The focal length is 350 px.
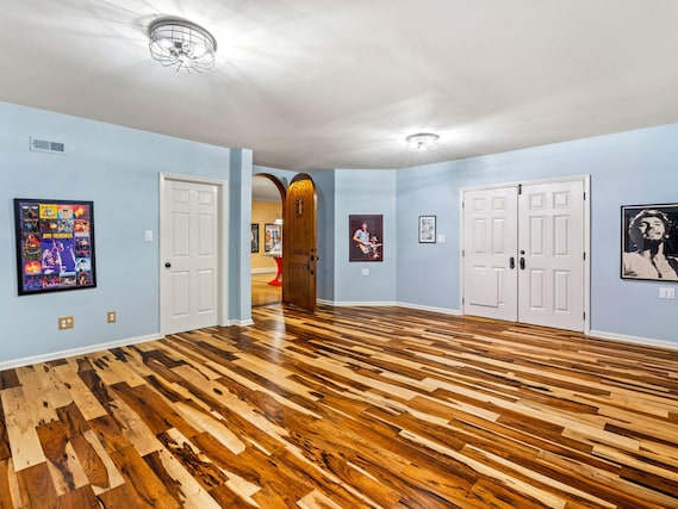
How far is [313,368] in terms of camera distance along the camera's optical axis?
3552 mm

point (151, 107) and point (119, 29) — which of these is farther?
point (151, 107)

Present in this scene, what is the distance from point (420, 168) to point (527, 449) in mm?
5072

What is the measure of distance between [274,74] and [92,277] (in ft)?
10.1

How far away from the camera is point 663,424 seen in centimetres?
254

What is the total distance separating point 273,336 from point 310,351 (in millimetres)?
793

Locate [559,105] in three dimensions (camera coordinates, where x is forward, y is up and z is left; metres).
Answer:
(3.56, 1.48, -2.19)

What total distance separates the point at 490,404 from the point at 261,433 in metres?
1.77

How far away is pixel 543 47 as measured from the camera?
2.48 metres

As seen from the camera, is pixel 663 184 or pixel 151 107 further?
pixel 663 184

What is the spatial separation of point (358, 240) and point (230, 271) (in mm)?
2558

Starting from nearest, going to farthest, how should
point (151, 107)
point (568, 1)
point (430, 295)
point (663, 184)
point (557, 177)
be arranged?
point (568, 1)
point (151, 107)
point (663, 184)
point (557, 177)
point (430, 295)

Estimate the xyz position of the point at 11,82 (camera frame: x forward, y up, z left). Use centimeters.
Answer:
(296, 146, 280)

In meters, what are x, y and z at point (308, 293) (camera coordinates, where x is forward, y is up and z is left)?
(6.29, -0.70, 0.56)

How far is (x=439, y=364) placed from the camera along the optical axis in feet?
12.1

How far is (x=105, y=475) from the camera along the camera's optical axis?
193 centimetres

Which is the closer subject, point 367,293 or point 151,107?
point 151,107

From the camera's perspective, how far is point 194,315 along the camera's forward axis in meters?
5.00

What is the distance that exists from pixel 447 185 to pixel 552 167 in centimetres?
158

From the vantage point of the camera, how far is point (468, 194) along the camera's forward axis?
592cm

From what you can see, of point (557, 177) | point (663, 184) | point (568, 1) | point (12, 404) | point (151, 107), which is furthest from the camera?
point (557, 177)

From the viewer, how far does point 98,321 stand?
404 centimetres

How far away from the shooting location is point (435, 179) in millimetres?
6281
